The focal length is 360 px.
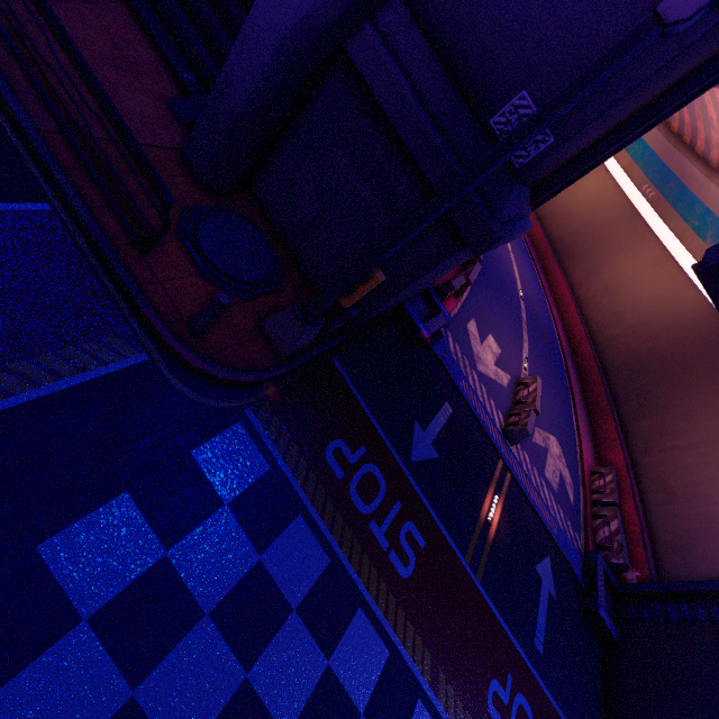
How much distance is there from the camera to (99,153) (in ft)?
19.6

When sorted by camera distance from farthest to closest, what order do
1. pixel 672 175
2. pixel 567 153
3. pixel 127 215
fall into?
pixel 672 175 → pixel 567 153 → pixel 127 215

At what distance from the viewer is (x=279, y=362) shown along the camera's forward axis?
6.72m

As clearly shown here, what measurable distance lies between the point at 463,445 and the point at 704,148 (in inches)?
1086

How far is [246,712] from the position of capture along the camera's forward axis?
4.32m

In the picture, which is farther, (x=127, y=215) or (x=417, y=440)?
(x=417, y=440)

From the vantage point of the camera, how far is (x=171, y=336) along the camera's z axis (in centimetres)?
548

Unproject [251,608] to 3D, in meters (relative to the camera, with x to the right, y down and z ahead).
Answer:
(-1.46, 3.34, 4.83)

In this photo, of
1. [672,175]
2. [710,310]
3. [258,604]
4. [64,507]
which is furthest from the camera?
[672,175]

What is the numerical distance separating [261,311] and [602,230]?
110ft

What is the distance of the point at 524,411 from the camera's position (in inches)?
522

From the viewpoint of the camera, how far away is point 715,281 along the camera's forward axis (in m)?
3.59

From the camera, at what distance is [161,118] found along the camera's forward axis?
731 cm

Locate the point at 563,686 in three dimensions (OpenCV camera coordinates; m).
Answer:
(4.97, 7.98, 8.77)

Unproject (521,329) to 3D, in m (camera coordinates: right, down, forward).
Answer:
(8.90, -1.63, 19.72)

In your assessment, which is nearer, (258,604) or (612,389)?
(258,604)

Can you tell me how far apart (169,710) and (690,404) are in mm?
23543

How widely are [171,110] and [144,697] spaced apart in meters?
9.75

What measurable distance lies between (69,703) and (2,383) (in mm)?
3328

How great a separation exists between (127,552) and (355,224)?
6375 mm

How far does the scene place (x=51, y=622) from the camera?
11.7 feet

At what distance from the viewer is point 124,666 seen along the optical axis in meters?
3.78

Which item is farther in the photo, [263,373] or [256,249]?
[256,249]
